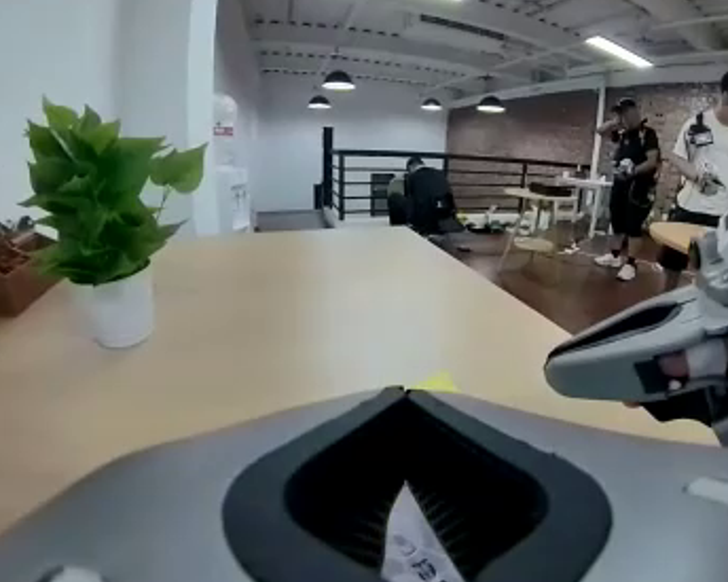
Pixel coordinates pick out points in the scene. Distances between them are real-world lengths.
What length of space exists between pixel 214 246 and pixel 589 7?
15.271 ft

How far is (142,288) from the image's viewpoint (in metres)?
0.373

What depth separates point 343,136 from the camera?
191.39 inches

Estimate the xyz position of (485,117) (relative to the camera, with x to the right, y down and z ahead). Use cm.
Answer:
(207.7, -295.0, 467.9)

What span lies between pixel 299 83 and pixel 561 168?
449.0 cm

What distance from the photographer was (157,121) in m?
1.073

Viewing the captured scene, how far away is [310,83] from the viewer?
4540 mm

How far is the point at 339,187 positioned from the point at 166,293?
136.84 inches

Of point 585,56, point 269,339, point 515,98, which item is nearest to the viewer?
point 269,339

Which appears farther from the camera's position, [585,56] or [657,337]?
[585,56]

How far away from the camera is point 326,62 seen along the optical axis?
437.5 centimetres

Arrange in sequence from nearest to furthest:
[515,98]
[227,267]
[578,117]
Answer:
[227,267] → [578,117] → [515,98]

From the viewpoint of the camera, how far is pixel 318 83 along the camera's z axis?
14.915 feet

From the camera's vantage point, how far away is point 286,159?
4.919 meters

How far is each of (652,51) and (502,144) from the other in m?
2.783

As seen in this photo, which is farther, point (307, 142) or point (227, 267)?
point (307, 142)

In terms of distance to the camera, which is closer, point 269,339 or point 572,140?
point 269,339

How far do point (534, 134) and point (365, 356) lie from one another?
5.545 meters

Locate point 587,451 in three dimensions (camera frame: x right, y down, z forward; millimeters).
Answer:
(47, 37, 58)

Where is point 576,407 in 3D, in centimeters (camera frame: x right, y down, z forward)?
(21.7, 13.1, 29.1)

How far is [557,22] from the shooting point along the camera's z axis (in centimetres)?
285.6

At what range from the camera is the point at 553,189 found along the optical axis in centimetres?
224.4

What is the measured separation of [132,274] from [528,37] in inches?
191.17
